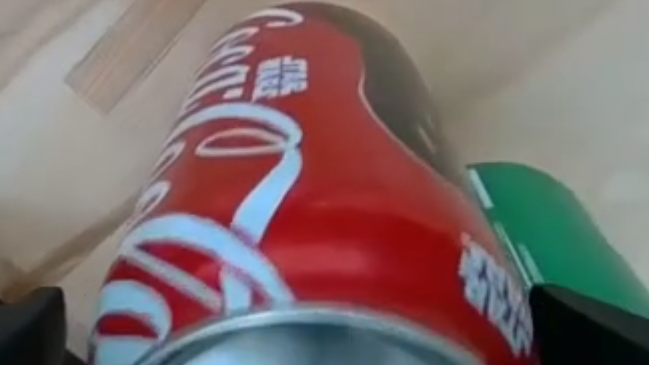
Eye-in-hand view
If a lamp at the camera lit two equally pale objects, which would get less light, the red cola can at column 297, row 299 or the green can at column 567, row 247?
the green can

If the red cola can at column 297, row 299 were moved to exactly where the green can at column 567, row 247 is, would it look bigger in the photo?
no

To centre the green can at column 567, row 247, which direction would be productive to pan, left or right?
right

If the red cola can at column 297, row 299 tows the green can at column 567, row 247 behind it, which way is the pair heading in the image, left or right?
left

